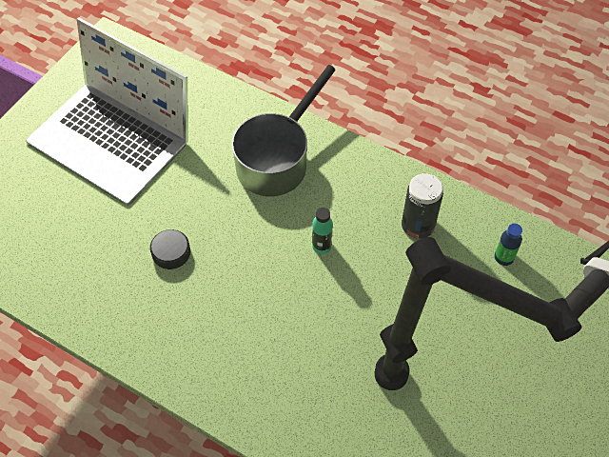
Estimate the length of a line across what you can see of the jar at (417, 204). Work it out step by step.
True span ≈ 7.2 cm
Edges: (405, 202), (439, 209)
Apparent span = √((439 − 405)² + (209 − 202)²) = 35 px
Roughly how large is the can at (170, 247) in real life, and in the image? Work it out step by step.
True span ≈ 8.8 cm
Edges: (170, 229), (170, 268)
Apparent span = 268 − 229 = 39 px
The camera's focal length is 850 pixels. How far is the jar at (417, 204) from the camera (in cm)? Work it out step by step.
Depth = focal length × true span / apparent span = 850 × 7.2 / 35 = 174.9 cm
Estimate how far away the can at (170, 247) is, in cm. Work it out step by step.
Depth = focal length × true span / apparent span = 850 × 8.8 / 39 = 191.8 cm
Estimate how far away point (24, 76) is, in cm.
263.3
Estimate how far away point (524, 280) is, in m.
1.834
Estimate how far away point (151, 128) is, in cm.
203.9
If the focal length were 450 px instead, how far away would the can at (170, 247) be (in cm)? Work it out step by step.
Depth = focal length × true span / apparent span = 450 × 8.8 / 39 = 101.5 cm
